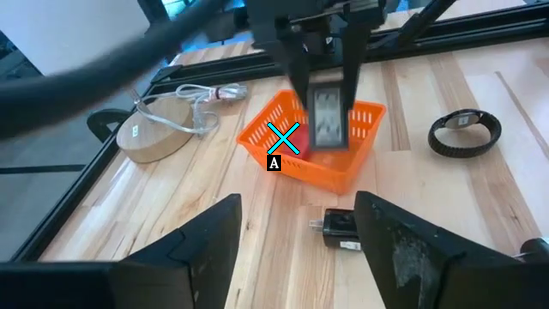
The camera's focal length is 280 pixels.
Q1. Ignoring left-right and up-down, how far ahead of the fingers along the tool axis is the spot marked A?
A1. Roughly 300 mm.

